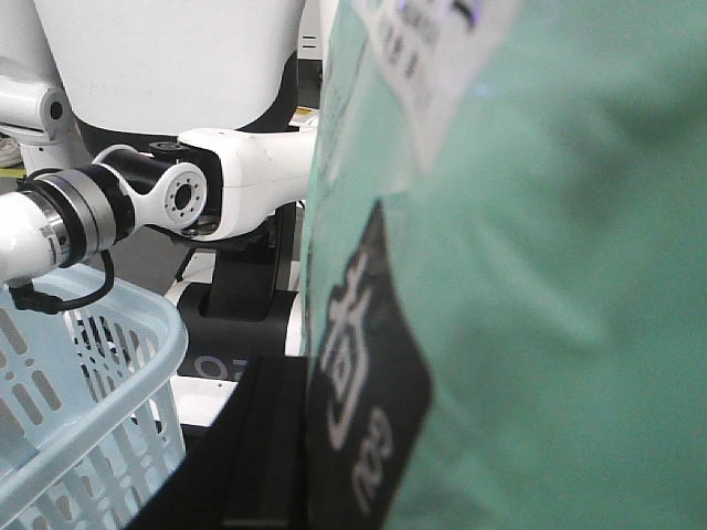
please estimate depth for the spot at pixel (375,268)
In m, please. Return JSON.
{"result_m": 0.076}
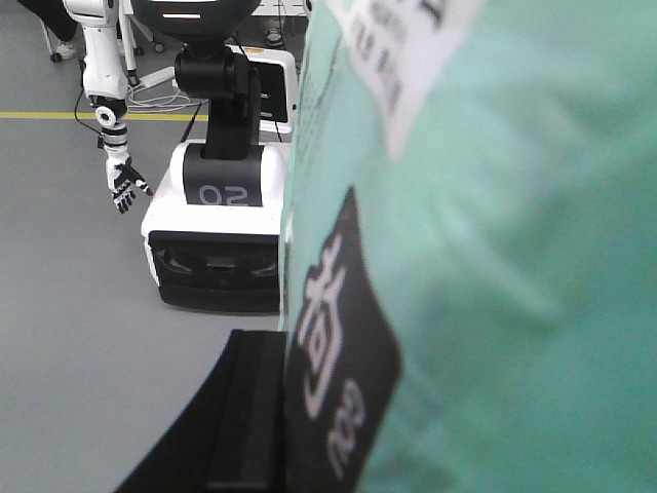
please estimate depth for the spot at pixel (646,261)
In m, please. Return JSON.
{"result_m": 0.063}
